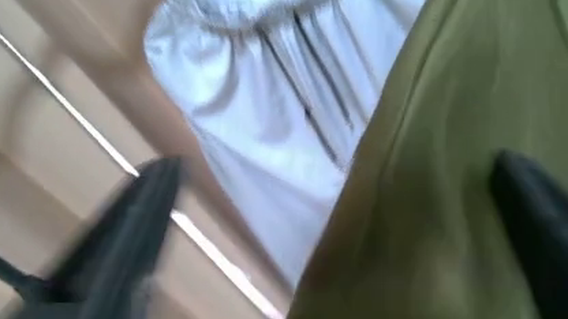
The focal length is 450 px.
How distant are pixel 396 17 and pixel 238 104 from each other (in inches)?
10.29

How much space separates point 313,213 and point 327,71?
0.295 metres

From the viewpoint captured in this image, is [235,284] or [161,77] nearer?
[161,77]

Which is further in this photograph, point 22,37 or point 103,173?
point 103,173

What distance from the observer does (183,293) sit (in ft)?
2.962

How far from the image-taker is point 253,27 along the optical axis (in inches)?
21.75

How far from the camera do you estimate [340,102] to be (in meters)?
0.602

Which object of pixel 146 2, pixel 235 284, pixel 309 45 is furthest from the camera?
pixel 235 284

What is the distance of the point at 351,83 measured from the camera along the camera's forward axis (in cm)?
56.8

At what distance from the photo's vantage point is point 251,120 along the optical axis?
26.42 inches

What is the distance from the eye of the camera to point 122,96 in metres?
0.678

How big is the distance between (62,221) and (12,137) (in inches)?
6.47

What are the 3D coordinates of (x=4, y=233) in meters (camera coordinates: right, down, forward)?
(-0.420, 0.112, 0.675)

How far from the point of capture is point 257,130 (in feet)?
2.235

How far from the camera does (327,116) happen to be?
622mm

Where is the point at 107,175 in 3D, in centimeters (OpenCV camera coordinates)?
(-27.7, 2.4, 70.4)

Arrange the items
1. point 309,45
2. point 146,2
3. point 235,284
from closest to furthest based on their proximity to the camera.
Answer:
1. point 309,45
2. point 146,2
3. point 235,284

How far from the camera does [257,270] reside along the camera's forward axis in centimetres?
89.2

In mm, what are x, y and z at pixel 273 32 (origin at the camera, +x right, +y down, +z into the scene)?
(-13, -154, 549)

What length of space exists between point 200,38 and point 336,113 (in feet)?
0.673

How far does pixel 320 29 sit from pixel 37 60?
1.194 feet

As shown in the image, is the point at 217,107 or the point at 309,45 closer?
the point at 309,45

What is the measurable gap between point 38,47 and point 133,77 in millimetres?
139
